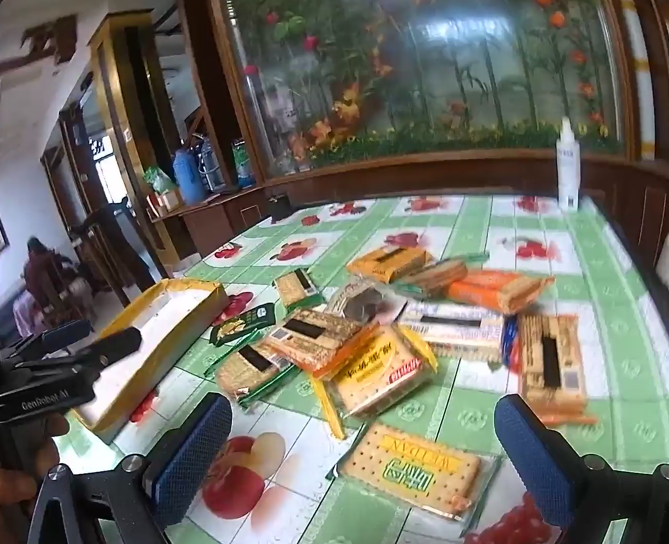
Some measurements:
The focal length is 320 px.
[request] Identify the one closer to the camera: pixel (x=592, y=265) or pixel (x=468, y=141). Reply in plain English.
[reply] Pixel (x=592, y=265).
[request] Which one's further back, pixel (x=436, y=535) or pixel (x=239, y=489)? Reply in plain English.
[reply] Pixel (x=239, y=489) sits farther back.
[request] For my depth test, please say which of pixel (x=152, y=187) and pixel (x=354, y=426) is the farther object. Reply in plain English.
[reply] Probably pixel (x=152, y=187).
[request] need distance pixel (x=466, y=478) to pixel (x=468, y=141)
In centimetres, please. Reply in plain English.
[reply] I get 124.5 cm.
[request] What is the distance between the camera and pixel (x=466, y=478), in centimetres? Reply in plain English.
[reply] The depth is 15.1 cm.
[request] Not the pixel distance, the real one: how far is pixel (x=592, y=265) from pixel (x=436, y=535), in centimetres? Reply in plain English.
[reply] Best guess: 42.9 cm.
